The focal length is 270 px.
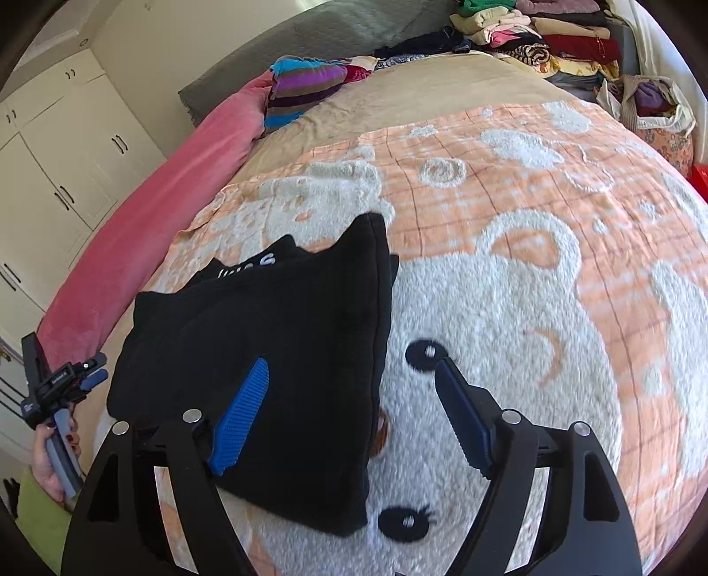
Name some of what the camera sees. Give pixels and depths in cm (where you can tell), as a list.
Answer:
- striped garment (305, 84): 80.8 cm
- towel (508, 288): 17.6 cm
- full bag (651, 102)

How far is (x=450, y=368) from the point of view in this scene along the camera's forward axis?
0.325 feet

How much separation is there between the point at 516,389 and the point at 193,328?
0.299 meters

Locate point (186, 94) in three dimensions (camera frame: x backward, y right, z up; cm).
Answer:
(-140.3, -128.8, 154.4)

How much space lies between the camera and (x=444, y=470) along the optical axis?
0.124 metres

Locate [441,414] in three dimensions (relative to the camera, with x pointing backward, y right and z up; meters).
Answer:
(-0.148, 0.055, -0.075)

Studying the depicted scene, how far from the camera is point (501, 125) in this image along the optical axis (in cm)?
31.9

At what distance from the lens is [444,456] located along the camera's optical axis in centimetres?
13.0

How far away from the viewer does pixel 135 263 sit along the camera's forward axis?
1.648 ft

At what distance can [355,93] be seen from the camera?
804 millimetres

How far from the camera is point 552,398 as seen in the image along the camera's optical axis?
0.118m

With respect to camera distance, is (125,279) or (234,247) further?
(125,279)

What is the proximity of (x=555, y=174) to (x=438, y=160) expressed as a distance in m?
0.149

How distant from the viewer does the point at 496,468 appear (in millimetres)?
53

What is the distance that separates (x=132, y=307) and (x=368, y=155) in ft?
1.945

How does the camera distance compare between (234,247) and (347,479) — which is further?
(234,247)

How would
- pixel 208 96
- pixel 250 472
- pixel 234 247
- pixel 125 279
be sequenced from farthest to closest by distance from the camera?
pixel 208 96 → pixel 125 279 → pixel 234 247 → pixel 250 472

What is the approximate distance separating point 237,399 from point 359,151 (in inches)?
16.64
